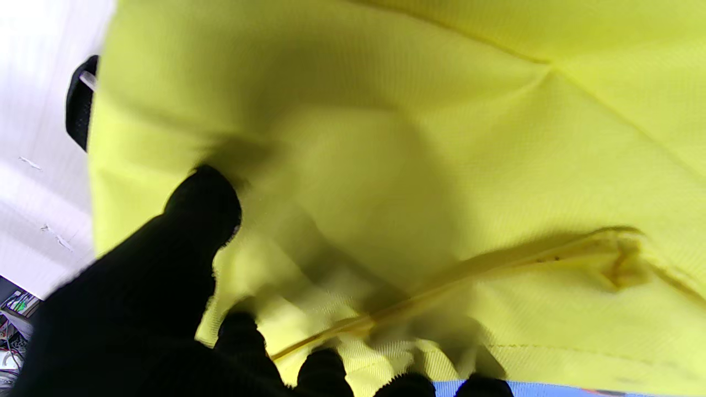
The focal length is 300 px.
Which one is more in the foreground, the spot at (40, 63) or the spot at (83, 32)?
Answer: The spot at (83, 32).
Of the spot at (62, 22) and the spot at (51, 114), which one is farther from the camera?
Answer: The spot at (51, 114).
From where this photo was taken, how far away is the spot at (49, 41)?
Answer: 14.6 cm.
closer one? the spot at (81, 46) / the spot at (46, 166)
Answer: The spot at (81, 46).
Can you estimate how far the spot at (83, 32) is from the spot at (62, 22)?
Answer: 1.1 cm.
